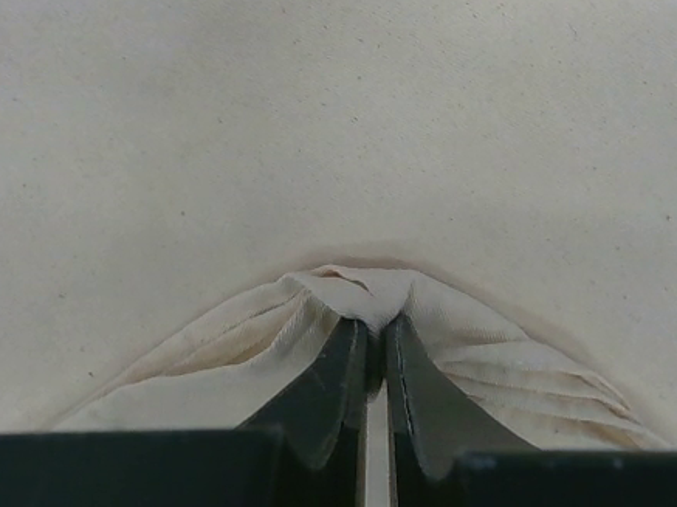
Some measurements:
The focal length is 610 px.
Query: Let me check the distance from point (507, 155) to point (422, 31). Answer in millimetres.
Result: 36 millimetres
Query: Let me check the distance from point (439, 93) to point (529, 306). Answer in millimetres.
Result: 59 millimetres
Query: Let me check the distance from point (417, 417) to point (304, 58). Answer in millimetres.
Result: 90 millimetres
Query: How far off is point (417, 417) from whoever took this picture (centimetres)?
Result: 8.4 centimetres
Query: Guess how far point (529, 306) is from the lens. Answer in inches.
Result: 6.1 inches
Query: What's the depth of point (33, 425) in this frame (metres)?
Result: 0.164 metres
